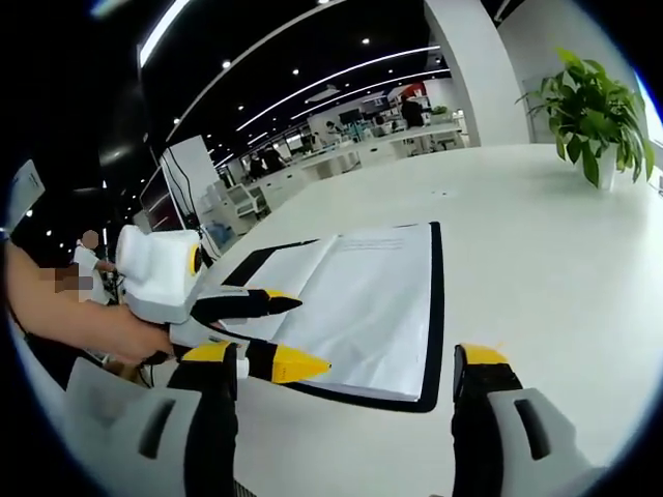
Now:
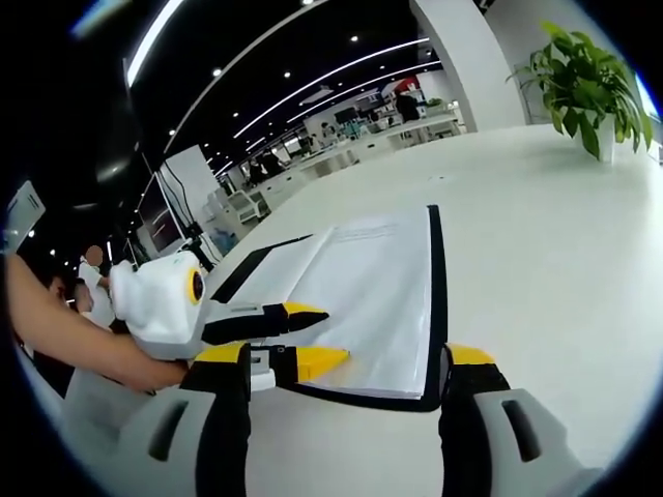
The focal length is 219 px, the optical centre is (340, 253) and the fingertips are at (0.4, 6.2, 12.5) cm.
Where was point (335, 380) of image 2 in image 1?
[337, 379]
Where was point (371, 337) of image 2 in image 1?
[374, 340]
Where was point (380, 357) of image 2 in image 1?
[383, 359]
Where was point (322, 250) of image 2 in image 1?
[327, 256]
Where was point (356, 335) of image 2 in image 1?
[360, 339]
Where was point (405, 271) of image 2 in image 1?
[407, 283]
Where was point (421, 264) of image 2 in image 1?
[422, 278]
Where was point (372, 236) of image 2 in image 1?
[377, 247]
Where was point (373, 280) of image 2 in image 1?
[376, 289]
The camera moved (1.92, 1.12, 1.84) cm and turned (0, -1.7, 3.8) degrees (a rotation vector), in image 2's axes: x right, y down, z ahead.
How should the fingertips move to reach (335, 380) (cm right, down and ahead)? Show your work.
In image 1: (337, 379)
Lens distortion: too large to triangulate
Estimated depth: about 15.9 cm
Right of the camera: about -0.4 cm
Down from the camera: about 10.5 cm
Offset = (right, down, depth) - fingertips = (-0.4, 10.5, 15.9) - (0.4, 6.2, 12.5) = (-0.8, 4.3, 3.4) cm
Would closing now pinch that exact spot? no
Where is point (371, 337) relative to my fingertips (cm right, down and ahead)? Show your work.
In image 1: (374, 340)
Lens distortion: too large to triangulate
Estimated depth: about 17.9 cm
Right of the camera: about 2.7 cm
Down from the camera: about 7.3 cm
Offset = (right, down, depth) - fingertips = (2.7, 7.3, 17.9) - (0.4, 6.2, 12.5) = (2.3, 1.1, 5.4) cm
Would closing now pinch that exact spot? no
